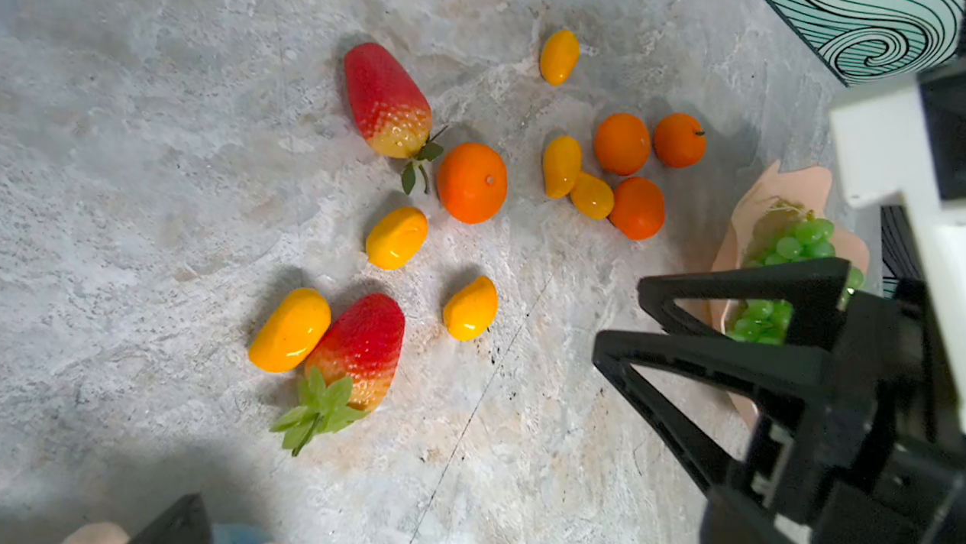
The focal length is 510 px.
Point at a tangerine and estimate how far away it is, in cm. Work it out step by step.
Position in the image: (471, 171)
Opposite edges: (437, 183), (506, 183)
Apparent size = 506 - 437 = 69 px
True size: about 3.9 cm
Distance from the camera = focal length * true size / apparent size = 510 * 3.9 / 69 = 28.8 cm
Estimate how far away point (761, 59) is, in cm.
55.8
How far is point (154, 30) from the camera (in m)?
0.230
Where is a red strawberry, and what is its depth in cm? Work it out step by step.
Position in the image: (389, 107)
Opposite edges: (347, 54), (420, 151)
Apparent size = sqrt((420 - 347)^2 + (151 - 54)^2) = 121 px
True size: about 6.0 cm
Distance from the camera = focal length * true size / apparent size = 510 * 6.0 / 121 = 25.3 cm
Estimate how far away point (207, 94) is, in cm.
23.9
